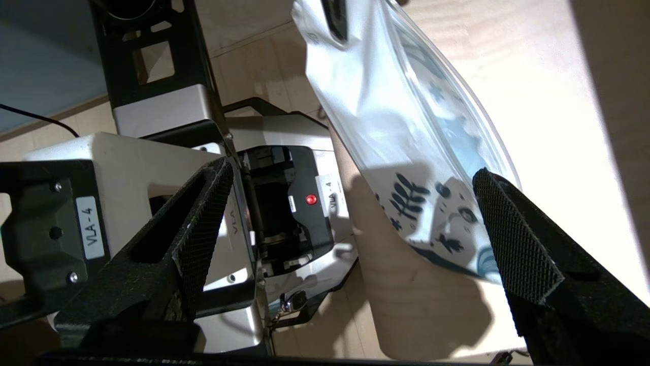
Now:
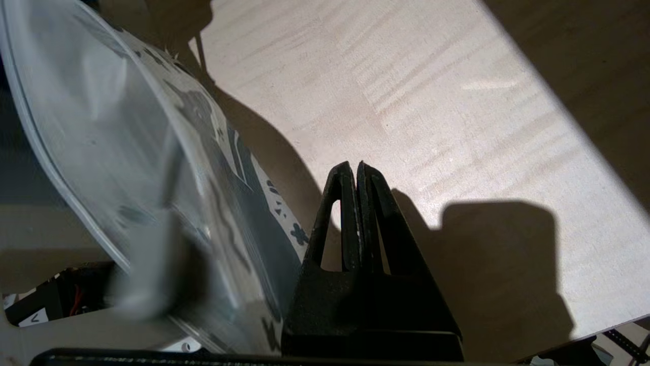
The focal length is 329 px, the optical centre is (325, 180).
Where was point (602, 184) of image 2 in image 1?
[637, 258]
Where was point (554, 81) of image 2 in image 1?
[631, 186]
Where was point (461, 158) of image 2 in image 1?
[556, 218]
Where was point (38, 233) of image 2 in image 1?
[164, 172]
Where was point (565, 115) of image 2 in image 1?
[630, 210]
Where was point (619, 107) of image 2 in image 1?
out of view
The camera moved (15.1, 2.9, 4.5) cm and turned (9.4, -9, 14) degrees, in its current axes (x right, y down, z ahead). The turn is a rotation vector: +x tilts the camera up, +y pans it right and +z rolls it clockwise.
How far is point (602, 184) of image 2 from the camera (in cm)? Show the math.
In image 1: (637, 258)
Lens distortion: small
Without the rotation = (637, 258) rotated by (-9.4, 9, -14) degrees = (790, 233)
Parallax in x = 790 - 602 = 188 px
Pixels from centre = 790 - 325 = 465 px
Depth = (focal length × move right - pixels from centre × move ahead) / parallax = (329 × 15.1 - 465 × 4.5) / 188 = (4967.9 - 2092.5) / 188 = 2875.4 / 188 = 15.3 cm
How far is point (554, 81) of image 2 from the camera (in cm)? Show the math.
In image 1: (631, 186)
Lens distortion: small
Without the rotation = (631, 186) rotated by (-9.4, 9, -14) degrees = (741, 151)
Parallax in x = 741 - 554 = 187 px
Pixels from centre = 741 - 325 = 416 px
Depth = (focal length × move right - pixels from centre × move ahead) / parallax = (329 × 15.1 - 416 × 4.5) / 187 = (4967.9 - 1872) / 187 = 3095.9 / 187 = 16.6 cm
